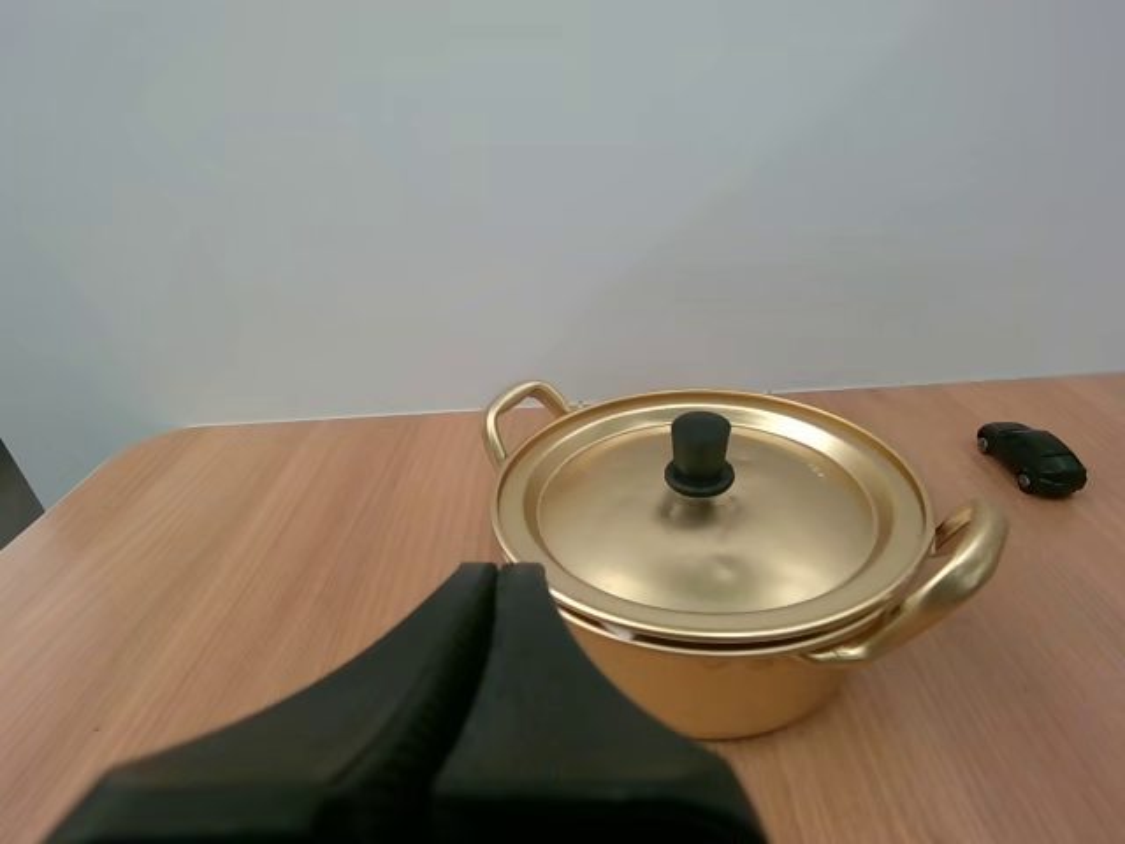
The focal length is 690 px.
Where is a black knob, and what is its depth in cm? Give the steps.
Position in the image: (700, 454)
Edges: (699, 412), (699, 496)
Size in pixels = 496 - 412 = 84 px
Physical size ≈ 3.2 cm
Distance = focal length × physical size / size in pixels = 690 × 3.2 / 84 = 26.3 cm
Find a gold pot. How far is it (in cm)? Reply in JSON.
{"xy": [737, 676], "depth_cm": 22.0}
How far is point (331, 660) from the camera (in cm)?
30.3
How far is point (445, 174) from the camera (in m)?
0.43
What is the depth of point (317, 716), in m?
0.07
